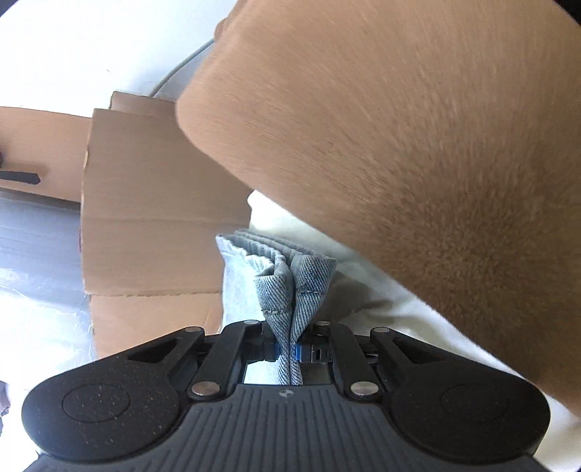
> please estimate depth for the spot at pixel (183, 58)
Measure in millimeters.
204 millimeters.
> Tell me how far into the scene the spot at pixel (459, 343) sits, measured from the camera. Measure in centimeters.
10.6 centimeters.
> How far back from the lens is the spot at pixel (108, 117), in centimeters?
17.9 centimeters.
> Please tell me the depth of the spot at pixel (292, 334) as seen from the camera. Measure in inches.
4.1 inches.
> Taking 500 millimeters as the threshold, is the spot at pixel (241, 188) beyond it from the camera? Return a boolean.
False
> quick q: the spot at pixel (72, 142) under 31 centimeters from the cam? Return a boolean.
False
